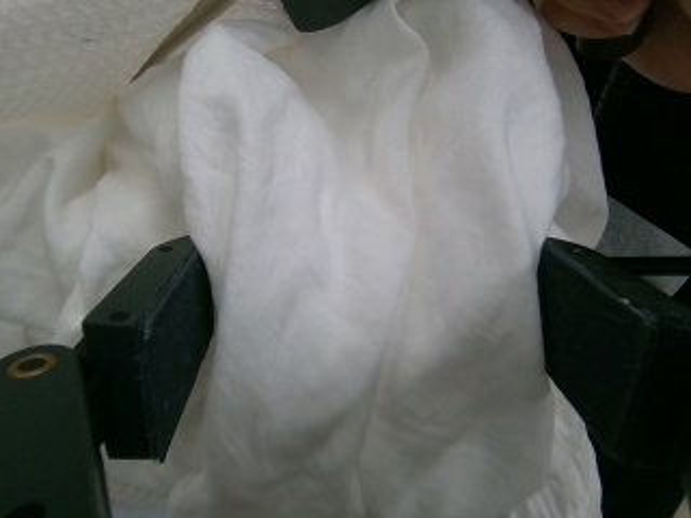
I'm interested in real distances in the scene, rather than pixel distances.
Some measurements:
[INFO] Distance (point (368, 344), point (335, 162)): 4 centimeters
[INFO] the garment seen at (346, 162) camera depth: 9 centimeters
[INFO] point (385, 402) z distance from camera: 9 centimeters
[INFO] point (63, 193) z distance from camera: 10 centimeters
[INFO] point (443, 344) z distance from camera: 9 centimeters
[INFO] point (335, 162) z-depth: 9 centimeters
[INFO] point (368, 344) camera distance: 8 centimeters
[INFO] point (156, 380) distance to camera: 7 centimeters
